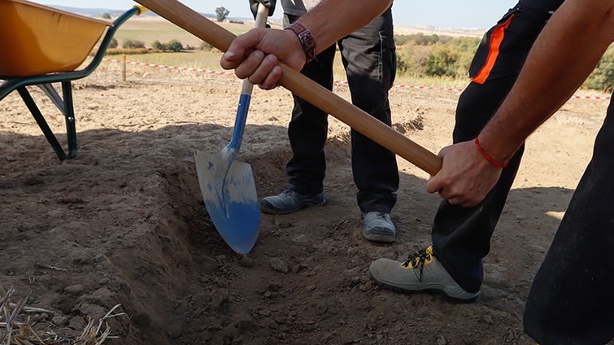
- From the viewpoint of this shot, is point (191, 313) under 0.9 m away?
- no
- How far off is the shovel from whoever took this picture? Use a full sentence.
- The camera is separated from the shovel by 1.96 m.
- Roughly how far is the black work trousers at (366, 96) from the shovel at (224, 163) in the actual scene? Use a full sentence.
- The shovel at (224, 163) lies at a distance from the black work trousers at (366, 96) of about 0.47 m.
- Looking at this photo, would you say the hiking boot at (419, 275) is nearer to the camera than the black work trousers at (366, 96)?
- yes
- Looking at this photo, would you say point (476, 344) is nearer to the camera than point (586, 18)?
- no
